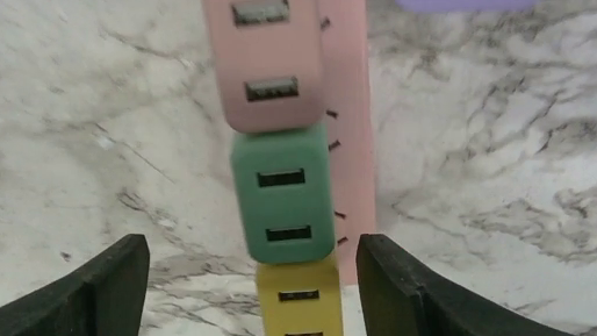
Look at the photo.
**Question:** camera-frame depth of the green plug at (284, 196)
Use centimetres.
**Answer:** 13.4 centimetres.

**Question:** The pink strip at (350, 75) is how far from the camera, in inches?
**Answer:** 6.4 inches.

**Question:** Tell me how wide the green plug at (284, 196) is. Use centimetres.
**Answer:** 2.4 centimetres.

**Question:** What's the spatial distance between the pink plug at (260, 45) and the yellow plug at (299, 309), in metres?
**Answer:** 0.083 metres.

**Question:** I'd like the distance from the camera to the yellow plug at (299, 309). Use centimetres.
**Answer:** 15.6 centimetres.

